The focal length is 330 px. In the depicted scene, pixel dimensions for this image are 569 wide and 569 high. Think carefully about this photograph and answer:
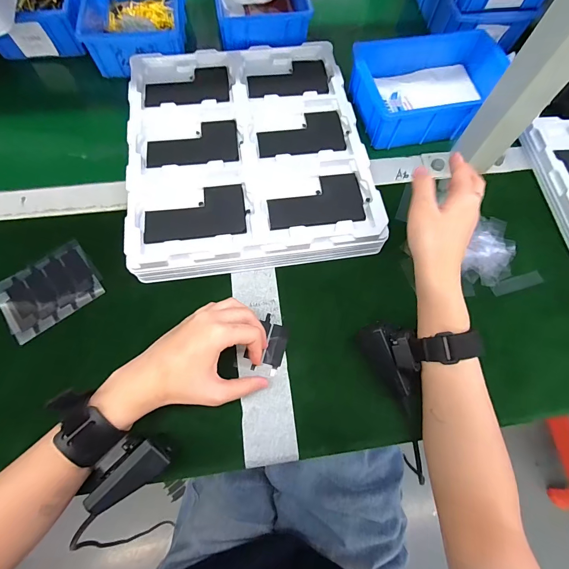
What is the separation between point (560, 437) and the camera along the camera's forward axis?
35.84 inches

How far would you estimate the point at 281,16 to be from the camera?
0.46m

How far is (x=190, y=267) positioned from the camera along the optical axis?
0.34 metres

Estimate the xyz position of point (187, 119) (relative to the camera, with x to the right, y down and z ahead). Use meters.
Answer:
(-0.120, -0.204, 0.403)

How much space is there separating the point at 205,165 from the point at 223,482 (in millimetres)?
420

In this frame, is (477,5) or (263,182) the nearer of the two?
(263,182)

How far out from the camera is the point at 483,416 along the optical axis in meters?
0.27

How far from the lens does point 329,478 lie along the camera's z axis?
0.43 metres

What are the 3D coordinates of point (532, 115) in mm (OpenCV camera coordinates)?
(267, -182, 350)

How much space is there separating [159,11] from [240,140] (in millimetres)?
321

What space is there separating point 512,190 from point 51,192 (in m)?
0.60

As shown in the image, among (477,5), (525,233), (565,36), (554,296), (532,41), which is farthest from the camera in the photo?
(477,5)

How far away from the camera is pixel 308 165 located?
384 mm

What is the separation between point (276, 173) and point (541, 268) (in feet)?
1.09

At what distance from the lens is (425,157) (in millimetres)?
436

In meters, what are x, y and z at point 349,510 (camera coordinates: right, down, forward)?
(0.083, 0.285, 0.411)

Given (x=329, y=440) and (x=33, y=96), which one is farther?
(x=33, y=96)

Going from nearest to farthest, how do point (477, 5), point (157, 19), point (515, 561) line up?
point (515, 561) → point (477, 5) → point (157, 19)

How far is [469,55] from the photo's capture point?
46.6cm

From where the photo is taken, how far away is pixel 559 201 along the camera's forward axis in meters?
0.40

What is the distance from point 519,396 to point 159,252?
0.40 m

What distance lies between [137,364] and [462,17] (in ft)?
2.03

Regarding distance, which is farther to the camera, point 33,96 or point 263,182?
point 33,96
